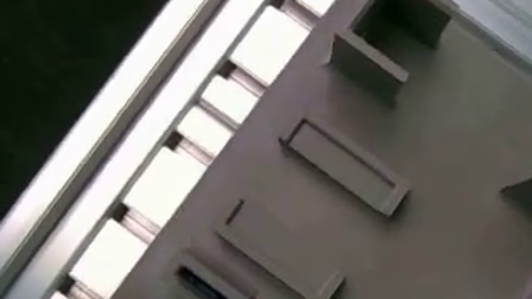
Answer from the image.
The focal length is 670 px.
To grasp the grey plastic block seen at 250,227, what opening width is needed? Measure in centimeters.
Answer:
1.8 cm
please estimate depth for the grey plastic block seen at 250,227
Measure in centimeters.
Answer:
28.1 cm
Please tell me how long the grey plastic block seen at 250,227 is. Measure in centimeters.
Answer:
5.4 cm
